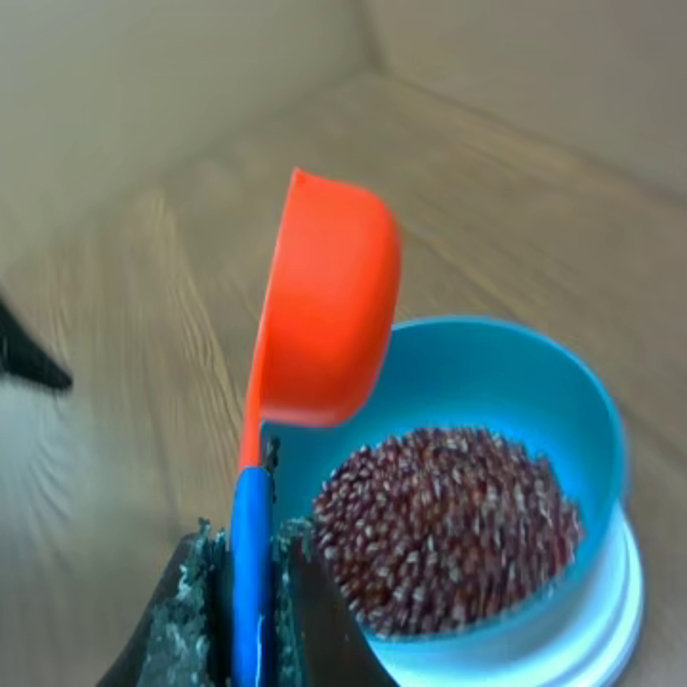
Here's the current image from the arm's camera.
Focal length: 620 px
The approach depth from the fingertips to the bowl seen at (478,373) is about 21 centimetres.
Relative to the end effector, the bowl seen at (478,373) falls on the right.
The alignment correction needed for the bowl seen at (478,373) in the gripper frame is 11 centimetres right and 8 centimetres down.
